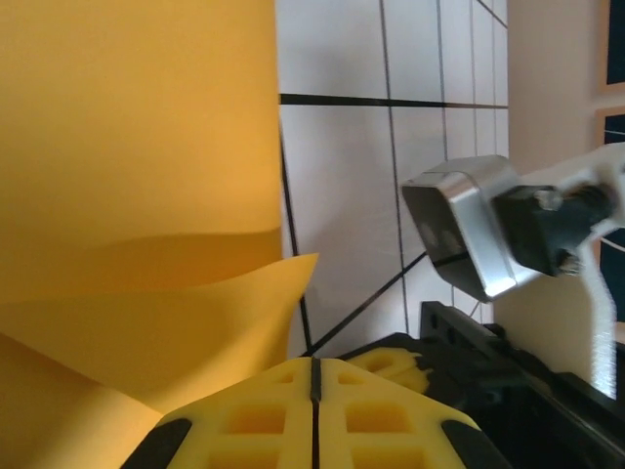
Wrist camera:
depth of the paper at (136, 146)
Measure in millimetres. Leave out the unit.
96
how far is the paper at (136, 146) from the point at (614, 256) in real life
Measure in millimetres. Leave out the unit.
673
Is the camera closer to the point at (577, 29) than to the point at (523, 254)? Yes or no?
no
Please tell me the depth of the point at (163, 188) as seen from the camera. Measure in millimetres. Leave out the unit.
103
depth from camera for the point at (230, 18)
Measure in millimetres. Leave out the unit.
116
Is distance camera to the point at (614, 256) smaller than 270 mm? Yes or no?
no
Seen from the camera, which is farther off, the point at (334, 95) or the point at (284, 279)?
point at (334, 95)
